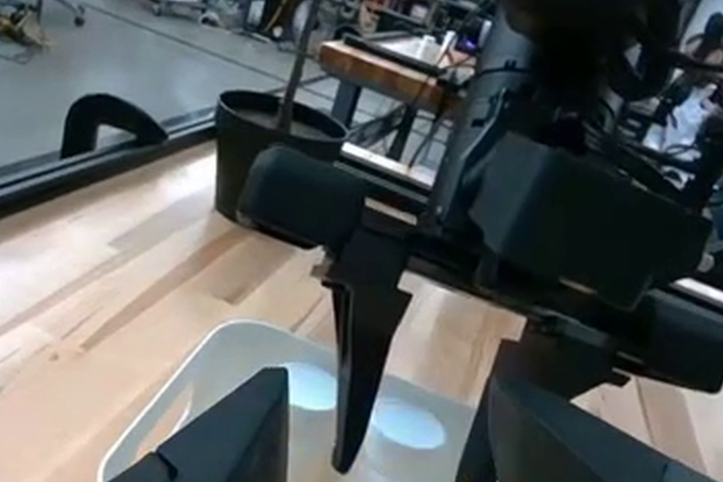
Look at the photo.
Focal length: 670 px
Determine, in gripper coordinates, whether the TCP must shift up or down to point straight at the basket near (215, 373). Go down.
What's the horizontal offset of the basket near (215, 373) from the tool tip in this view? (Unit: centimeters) Approximately 6.9 cm left.
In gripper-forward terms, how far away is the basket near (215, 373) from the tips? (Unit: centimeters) Estimated 18.7 cm.
